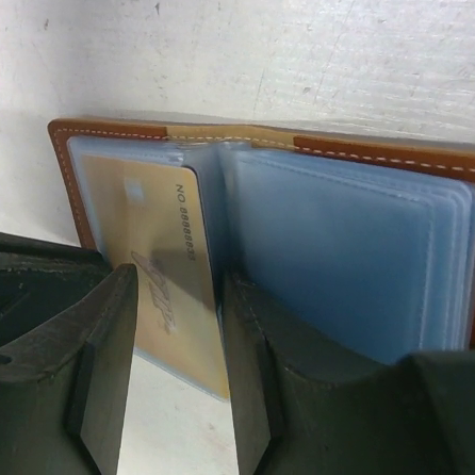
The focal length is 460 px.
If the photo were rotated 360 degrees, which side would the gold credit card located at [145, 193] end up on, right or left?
Left.
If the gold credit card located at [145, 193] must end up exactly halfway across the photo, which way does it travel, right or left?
Right.
